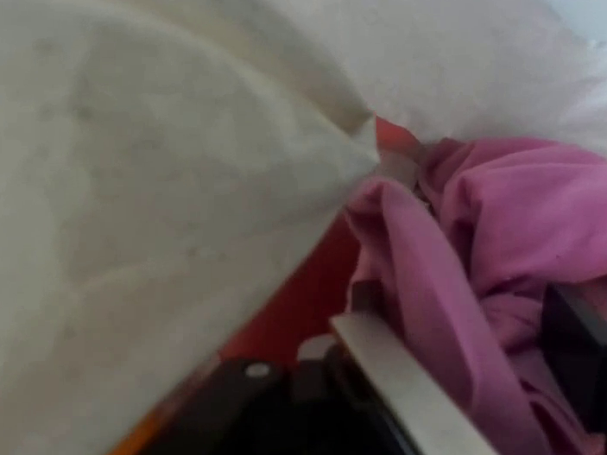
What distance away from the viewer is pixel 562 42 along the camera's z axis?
0.775 ft

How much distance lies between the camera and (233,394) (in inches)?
4.00

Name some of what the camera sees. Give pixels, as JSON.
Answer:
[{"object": "bag", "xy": [39, 204]}]

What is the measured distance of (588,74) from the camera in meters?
0.24

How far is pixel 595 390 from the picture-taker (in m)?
0.11

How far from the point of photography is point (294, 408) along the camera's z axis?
10.6 cm

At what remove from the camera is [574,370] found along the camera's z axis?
121 mm
